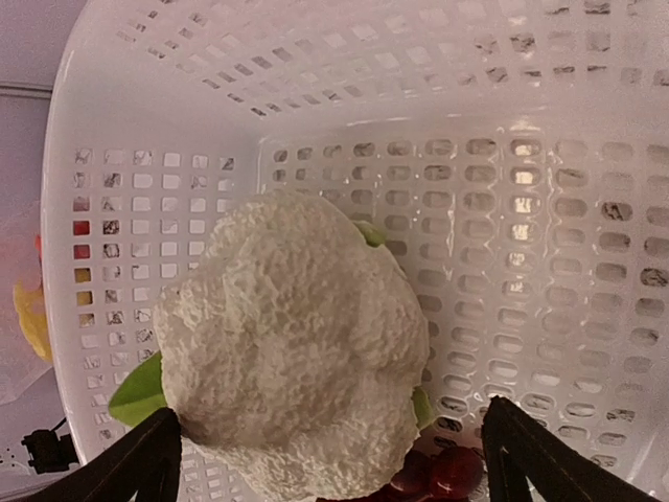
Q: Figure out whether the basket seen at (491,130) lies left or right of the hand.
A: right
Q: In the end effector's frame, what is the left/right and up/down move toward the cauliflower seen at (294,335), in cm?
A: 1.0 centimetres left, then 2.5 centimetres up
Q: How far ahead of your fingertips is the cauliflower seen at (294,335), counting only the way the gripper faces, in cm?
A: ~1.4 centimetres
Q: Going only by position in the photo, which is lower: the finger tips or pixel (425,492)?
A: pixel (425,492)
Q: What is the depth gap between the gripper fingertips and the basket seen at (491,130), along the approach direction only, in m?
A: ~0.056 metres
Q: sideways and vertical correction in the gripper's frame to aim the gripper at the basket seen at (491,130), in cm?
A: 5.6 centimetres right, then 7.5 centimetres up
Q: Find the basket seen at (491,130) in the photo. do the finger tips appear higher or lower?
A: lower
